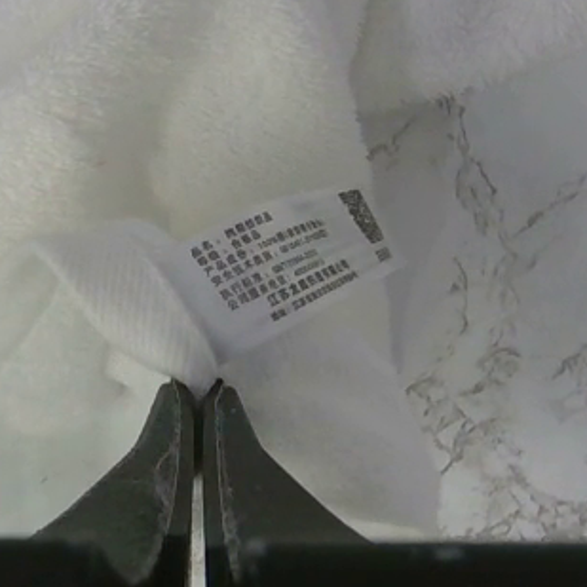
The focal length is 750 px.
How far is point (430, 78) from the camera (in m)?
0.221
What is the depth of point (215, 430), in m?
0.118
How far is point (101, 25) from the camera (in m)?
0.182
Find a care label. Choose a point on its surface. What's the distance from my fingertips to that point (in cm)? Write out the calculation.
Where the fingertips would meet: pixel (201, 404), depth: about 14.9 cm
Care label: pixel (259, 274), depth: about 15.3 cm
Forward = object depth - fingertip depth = 15.3 - 14.9 = 0.4 cm
Right of the fingertips: about 1.2 cm
Down from the fingertips: about -2.6 cm
Distance = sqrt(forward^2 + right^2 + down^2) = sqrt(0.4^2 + 1.2^2 + (-2.6)^2) = 2.9 cm
